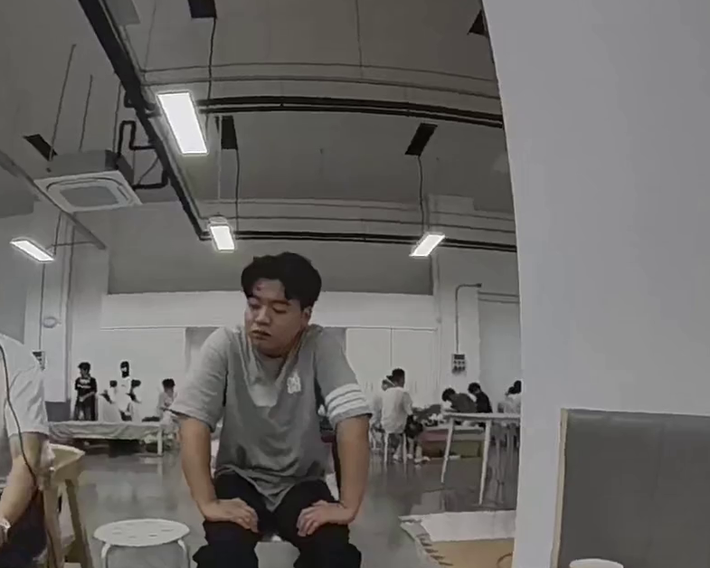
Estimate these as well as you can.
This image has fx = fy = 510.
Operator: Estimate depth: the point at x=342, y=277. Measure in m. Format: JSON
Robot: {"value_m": 8.592}
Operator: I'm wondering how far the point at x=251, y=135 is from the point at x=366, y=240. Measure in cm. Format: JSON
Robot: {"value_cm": 255.2}
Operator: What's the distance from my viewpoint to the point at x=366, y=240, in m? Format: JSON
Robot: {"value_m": 8.801}
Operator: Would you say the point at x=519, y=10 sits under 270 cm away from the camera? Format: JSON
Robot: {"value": true}
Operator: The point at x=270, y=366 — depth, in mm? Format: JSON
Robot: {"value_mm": 1409}
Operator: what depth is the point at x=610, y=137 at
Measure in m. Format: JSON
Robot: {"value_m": 1.176}
